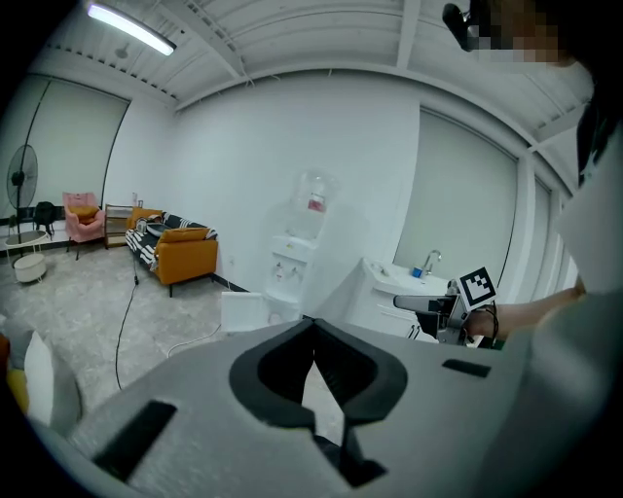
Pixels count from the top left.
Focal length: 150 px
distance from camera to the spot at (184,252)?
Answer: 117.5 centimeters
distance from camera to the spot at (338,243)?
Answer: 122.0 centimeters
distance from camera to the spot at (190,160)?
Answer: 164.2 centimeters
